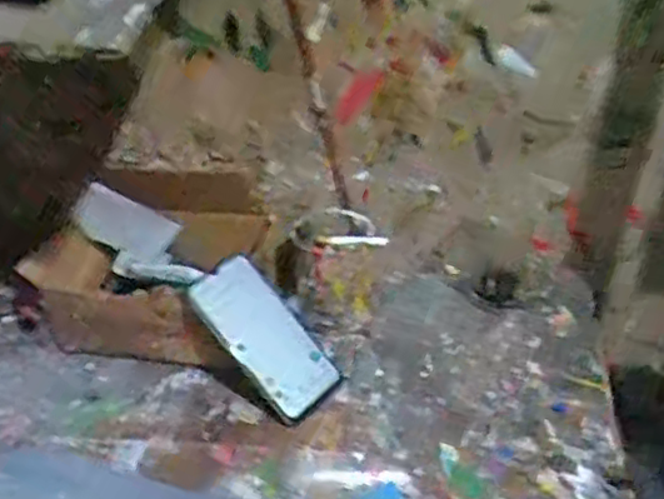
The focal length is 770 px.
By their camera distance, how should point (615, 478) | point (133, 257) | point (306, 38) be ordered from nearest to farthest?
1. point (615, 478)
2. point (306, 38)
3. point (133, 257)

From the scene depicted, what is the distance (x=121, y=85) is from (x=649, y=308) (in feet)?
2.011

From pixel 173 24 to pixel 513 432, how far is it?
1.599 feet

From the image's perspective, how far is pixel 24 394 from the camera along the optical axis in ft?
2.492

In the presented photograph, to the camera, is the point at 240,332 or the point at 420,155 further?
the point at 420,155

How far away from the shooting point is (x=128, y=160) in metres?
0.840

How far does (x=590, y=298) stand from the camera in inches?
32.85

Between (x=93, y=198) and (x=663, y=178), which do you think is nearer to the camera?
(x=663, y=178)

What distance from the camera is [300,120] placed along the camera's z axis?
77.8cm

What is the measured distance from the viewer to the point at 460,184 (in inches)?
31.86

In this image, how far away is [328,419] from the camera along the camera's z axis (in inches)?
27.53

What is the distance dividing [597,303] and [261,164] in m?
0.395

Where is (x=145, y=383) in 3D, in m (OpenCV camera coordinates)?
(-0.178, 0.128, 0.746)

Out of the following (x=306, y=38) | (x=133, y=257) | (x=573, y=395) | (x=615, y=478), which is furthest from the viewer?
(x=133, y=257)

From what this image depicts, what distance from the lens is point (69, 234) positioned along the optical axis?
850 mm

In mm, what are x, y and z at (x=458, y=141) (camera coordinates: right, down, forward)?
(125, -107, 763)

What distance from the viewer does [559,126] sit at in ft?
2.453

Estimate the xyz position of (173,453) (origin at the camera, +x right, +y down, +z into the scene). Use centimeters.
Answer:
(-13.6, 17.5, 66.9)

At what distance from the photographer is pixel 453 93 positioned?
71.3 cm

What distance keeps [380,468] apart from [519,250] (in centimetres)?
31.9

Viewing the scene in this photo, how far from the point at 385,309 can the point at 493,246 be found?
15.2 cm

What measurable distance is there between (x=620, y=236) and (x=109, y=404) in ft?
1.746
